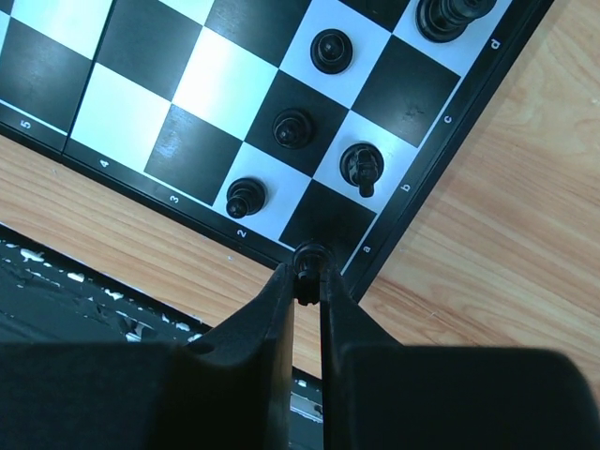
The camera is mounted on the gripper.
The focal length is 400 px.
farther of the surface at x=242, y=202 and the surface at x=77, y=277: The surface at x=77, y=277.
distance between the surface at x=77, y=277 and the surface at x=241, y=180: 4.2 inches.
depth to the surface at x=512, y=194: 7.1 inches.
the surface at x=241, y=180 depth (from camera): 6.5 inches.
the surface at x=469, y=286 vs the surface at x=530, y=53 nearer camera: The surface at x=530, y=53.
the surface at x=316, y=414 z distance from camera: 8.6 inches.
